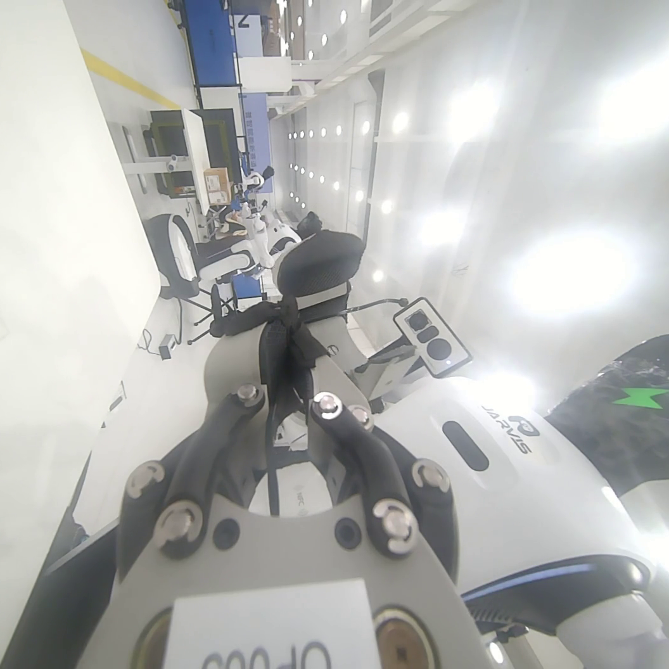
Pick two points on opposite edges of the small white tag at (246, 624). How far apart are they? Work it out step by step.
Physical size ~ 3.5 cm
Edges: (171, 624), (372, 624)
Apparent size = 372 - 171 = 201 px
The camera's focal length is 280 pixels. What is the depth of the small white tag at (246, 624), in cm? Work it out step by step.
Distance = focal length * physical size / apparent size = 280 * 3.5 / 201 = 4.9 cm
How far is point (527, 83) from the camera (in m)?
2.92
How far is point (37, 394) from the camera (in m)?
0.29
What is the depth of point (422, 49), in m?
3.99
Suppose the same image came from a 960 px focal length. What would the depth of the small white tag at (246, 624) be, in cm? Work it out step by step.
Distance = focal length * physical size / apparent size = 960 * 3.5 / 201 = 16.7 cm
